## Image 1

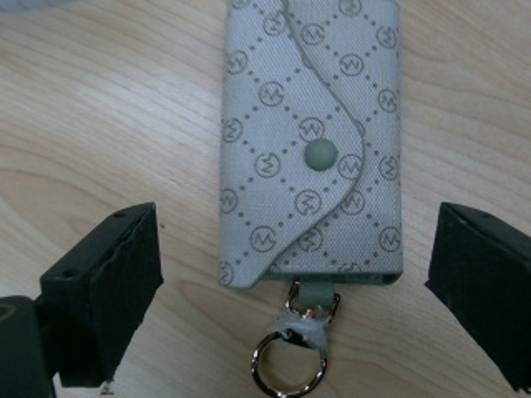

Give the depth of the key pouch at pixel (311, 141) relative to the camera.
11.9 centimetres
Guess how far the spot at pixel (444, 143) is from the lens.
14.5 centimetres
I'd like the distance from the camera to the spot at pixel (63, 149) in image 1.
14.5 centimetres
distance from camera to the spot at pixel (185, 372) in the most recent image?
13.7 centimetres
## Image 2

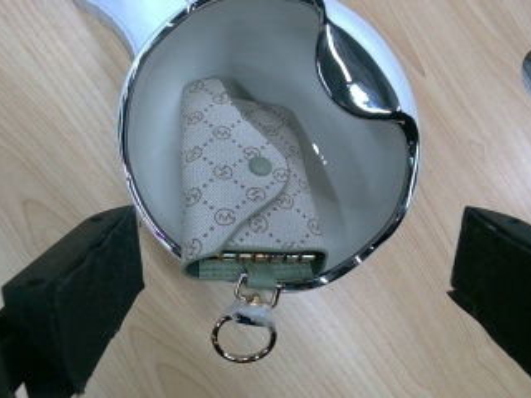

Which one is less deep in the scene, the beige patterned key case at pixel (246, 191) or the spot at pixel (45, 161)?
The beige patterned key case at pixel (246, 191)
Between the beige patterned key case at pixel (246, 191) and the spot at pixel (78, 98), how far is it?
13.6 centimetres
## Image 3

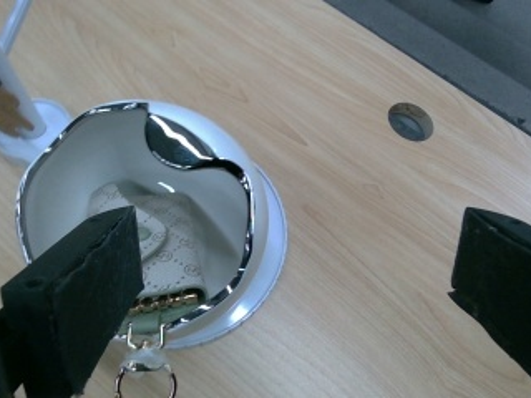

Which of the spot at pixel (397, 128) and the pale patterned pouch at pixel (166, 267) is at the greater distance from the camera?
The spot at pixel (397, 128)
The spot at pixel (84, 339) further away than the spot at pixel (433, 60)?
Nope
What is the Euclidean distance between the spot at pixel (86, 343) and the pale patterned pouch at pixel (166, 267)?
12.0 centimetres
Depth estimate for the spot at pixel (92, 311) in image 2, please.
7.0 centimetres
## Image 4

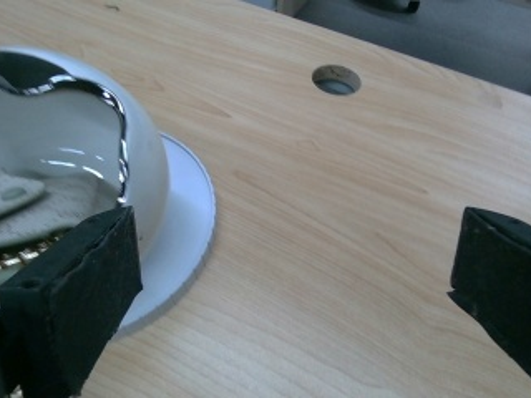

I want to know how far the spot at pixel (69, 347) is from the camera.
6.3 centimetres
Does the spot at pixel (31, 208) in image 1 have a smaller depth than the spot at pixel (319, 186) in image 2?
Yep
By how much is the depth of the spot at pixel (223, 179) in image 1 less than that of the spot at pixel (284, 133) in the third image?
21.7 centimetres
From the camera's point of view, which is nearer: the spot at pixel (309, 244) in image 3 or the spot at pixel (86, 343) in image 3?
The spot at pixel (86, 343) in image 3
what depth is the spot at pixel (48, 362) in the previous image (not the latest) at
6.0 centimetres
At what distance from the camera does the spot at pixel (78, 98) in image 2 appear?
22.0 centimetres
